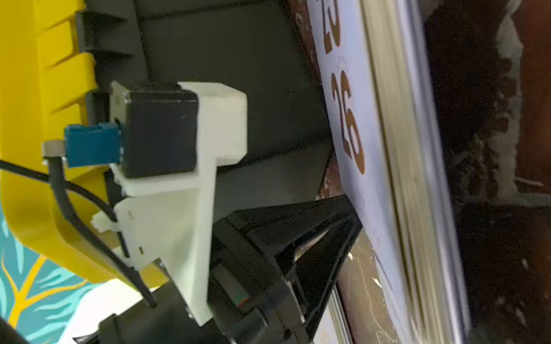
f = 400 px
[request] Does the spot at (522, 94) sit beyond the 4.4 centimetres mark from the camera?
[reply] yes
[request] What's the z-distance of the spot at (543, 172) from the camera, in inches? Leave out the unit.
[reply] 3.9
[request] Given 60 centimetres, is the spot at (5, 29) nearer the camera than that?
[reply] yes
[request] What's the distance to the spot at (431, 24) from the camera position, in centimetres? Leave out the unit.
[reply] 13.4
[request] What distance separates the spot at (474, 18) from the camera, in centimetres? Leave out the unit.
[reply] 11.0
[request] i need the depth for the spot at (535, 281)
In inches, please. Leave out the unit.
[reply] 4.6
